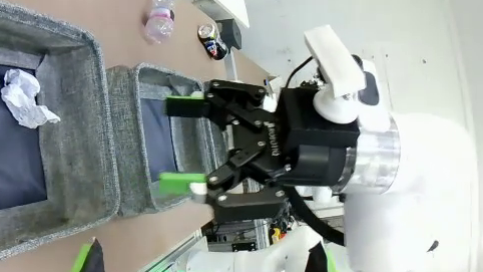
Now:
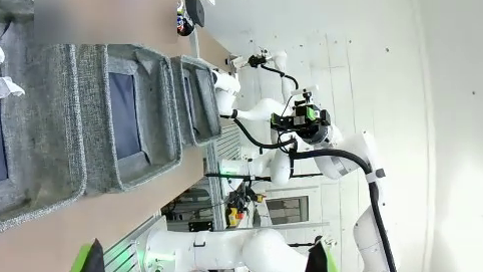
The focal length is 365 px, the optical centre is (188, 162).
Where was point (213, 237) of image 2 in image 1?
[254, 256]
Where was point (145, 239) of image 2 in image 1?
[186, 259]
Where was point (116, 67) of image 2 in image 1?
[150, 93]
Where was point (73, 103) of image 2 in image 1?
[106, 129]
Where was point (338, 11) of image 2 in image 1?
[373, 25]
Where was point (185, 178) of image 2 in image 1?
hidden
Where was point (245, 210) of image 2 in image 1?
[288, 230]
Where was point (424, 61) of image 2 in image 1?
[460, 71]
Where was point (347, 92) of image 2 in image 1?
[386, 107]
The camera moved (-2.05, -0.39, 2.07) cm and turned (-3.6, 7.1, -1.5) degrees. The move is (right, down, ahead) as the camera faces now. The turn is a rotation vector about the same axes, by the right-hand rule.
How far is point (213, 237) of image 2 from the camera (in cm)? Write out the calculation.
In image 1: (254, 256)
Lens distortion: small
With the camera's turn undone = (254, 256) rotated by (3.6, -7.1, 1.5) degrees = (205, 232)
Parallax in x = 205 − 213 = -8 px, too small to triangulate
Depth ≈ 100.3 cm
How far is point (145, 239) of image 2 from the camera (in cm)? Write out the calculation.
In image 1: (186, 259)
Lens distortion: small
With the camera's turn undone = (186, 259) rotated by (3.6, -7.1, 1.5) degrees = (139, 235)
Parallax in x = 139 − 145 = -6 px, too small to triangulate
Depth ≈ 103.9 cm
